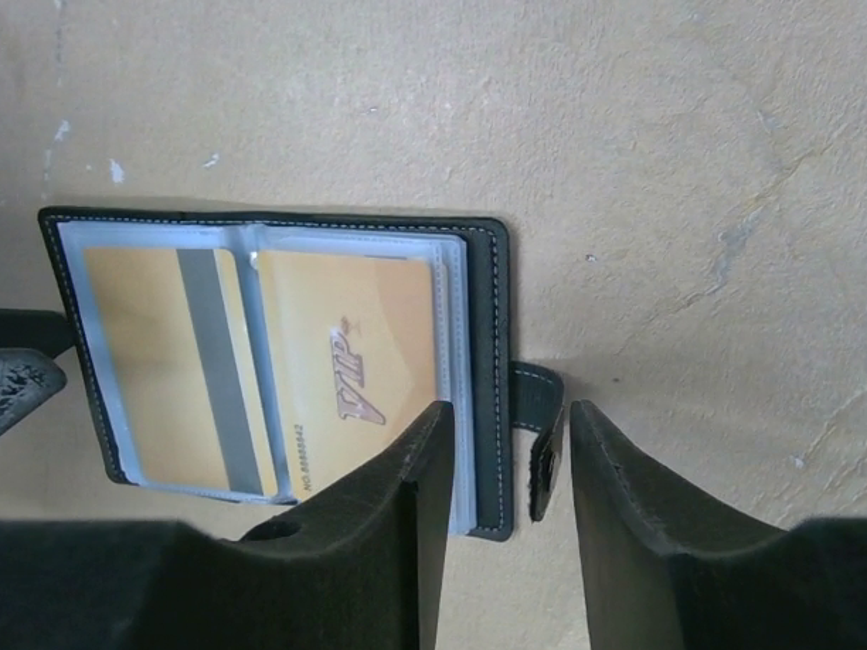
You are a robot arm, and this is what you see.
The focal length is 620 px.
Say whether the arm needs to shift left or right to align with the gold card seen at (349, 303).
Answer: Easy: left.
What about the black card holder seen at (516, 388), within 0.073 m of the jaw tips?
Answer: Yes.
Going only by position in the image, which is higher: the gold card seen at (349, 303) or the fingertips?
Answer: In the image, the gold card seen at (349, 303) appears higher than the fingertips.
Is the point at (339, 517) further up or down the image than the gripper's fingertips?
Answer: In the image, the point at (339, 517) appears further down.
